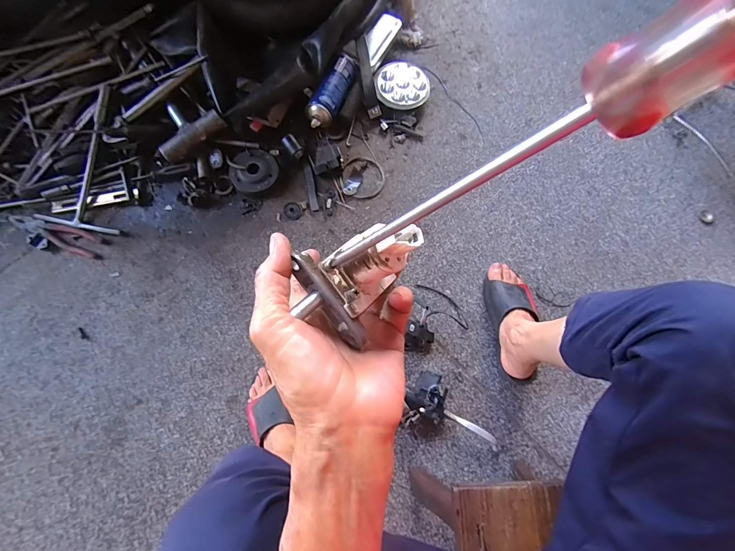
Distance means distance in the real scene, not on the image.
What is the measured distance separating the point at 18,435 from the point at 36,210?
44.2 centimetres

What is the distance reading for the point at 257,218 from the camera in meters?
0.745

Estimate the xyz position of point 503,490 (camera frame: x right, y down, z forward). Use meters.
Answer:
(0.184, 0.291, 0.466)

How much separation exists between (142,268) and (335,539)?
0.711 meters

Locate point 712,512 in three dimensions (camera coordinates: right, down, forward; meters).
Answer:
(0.283, 0.195, 0.283)

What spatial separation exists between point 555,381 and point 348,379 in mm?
659

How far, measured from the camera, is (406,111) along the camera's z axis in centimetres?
82.8

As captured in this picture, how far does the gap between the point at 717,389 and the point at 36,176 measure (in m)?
1.104

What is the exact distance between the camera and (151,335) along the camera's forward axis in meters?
0.677

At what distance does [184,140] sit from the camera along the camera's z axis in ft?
2.374

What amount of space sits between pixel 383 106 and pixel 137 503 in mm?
937

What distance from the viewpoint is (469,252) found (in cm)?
75.3

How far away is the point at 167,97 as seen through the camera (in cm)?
75.0

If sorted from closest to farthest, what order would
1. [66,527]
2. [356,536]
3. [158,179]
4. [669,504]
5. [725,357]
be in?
[356,536], [725,357], [669,504], [66,527], [158,179]

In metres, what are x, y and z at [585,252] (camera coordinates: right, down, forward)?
(0.487, -0.052, 0.771)

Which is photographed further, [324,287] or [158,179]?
[158,179]

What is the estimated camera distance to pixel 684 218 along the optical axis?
823mm

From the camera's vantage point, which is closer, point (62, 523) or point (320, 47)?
point (62, 523)

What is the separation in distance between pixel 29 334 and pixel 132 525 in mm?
406

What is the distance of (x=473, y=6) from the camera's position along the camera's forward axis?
38.40 inches

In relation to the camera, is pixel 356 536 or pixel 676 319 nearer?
pixel 356 536

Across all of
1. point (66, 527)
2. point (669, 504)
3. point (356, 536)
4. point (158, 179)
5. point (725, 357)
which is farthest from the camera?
point (158, 179)

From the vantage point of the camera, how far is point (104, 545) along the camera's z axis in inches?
22.73
